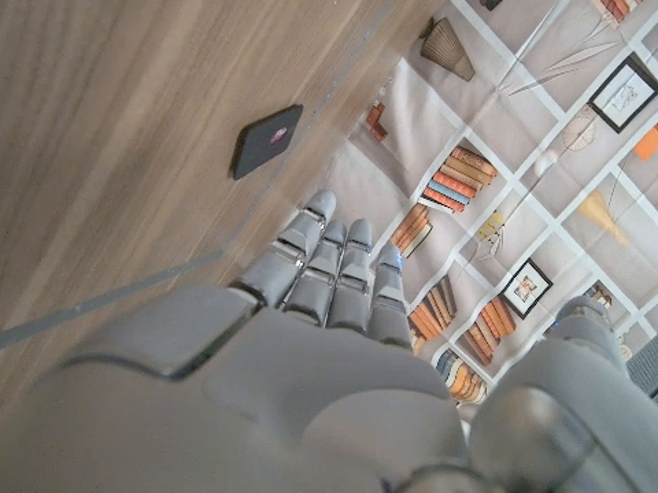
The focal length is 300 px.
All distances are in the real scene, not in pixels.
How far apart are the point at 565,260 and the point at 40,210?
0.85 metres

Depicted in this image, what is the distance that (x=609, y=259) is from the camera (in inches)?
24.75

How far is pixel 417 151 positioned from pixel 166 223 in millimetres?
533

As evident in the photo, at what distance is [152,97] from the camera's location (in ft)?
0.63

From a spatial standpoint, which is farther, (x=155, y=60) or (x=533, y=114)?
(x=533, y=114)

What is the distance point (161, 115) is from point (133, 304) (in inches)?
8.70

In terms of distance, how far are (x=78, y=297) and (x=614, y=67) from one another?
909 millimetres

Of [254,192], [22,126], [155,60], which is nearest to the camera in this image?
[22,126]

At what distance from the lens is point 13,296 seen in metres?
0.21

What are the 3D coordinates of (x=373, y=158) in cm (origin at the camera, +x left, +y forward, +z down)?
(-10.5, 68.9, -18.5)

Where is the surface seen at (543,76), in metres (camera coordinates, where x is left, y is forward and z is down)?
(-0.449, 0.585, -0.331)

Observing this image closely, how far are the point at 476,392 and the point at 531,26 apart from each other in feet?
2.65

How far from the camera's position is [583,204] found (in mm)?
616

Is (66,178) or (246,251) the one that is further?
(246,251)

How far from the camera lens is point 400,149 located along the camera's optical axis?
67.3 centimetres

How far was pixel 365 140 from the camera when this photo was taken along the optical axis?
26.93 inches

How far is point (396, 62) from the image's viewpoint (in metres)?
0.63

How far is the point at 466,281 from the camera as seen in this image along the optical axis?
71.1cm

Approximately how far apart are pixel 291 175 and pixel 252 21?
0.31m

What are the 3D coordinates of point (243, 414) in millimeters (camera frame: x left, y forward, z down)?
(15, 56, 28)

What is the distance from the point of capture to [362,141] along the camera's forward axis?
0.69 meters

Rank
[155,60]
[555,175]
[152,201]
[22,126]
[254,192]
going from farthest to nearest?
1. [555,175]
2. [254,192]
3. [152,201]
4. [155,60]
5. [22,126]

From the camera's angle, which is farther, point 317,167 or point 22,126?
point 317,167
